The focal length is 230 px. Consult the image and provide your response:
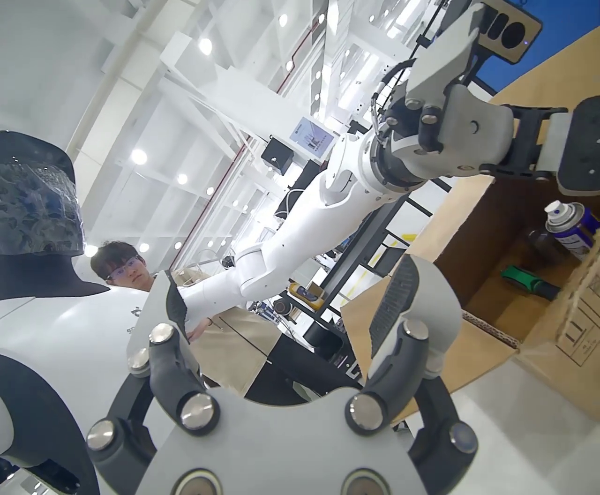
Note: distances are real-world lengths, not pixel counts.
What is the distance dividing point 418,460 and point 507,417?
0.34 m

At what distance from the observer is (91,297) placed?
34.6 centimetres

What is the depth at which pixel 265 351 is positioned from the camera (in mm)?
991

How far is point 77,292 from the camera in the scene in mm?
362

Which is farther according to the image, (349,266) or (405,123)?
(349,266)

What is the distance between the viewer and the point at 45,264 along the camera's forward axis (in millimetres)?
347

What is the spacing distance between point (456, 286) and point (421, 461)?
40.0cm

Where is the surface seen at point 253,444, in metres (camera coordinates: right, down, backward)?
(-0.009, 0.047, -0.055)

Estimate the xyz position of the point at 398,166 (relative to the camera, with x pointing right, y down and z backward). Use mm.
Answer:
(101, -78, -206)

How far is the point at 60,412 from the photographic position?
0.23 m

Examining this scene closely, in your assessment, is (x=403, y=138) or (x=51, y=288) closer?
(x=403, y=138)

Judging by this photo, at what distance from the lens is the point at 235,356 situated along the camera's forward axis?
3.139 feet

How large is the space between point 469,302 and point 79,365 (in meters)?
0.61

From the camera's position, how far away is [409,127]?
0.15 metres

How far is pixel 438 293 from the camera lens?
81 millimetres

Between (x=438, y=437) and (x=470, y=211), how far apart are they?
1.188 feet

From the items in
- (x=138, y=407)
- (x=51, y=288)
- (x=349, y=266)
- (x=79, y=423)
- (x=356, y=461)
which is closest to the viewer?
(x=356, y=461)

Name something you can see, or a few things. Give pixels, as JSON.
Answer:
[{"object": "dark jar", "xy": [539, 240]}, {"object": "blue-and-white spray can", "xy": [569, 225]}]
